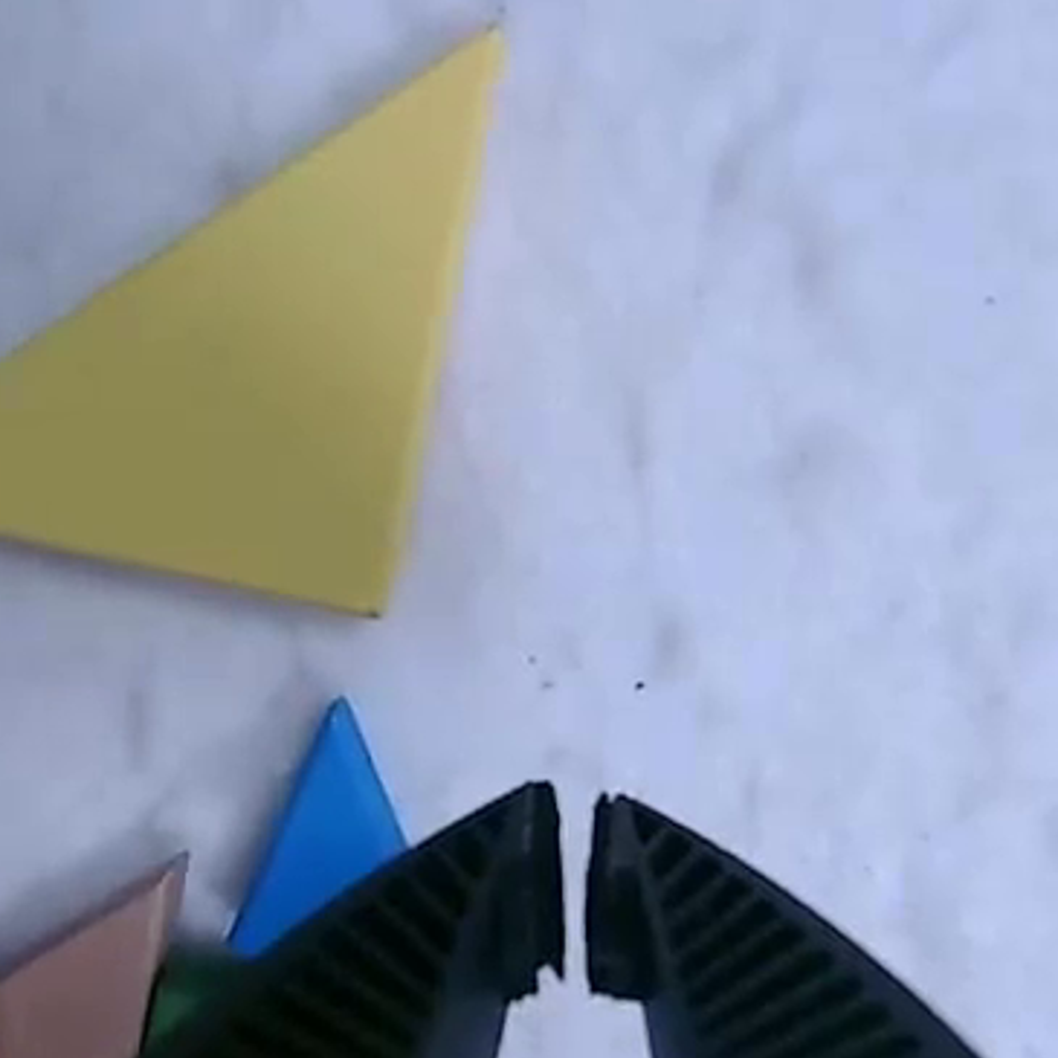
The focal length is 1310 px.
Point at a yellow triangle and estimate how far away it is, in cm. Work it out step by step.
Position in the image: (224, 410)
Edges: (156, 256), (388, 596)
Size in the image = sqrt((388 - 156)**2 + (596 - 256)**2) = 412 px
Real size ~ 4.7 cm
Depth = focal length * real size / size in the image = 1310 * 4.7 / 412 = 14.9 cm
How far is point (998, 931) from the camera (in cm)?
17.2
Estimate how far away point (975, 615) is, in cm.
16.6
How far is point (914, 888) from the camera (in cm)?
17.2
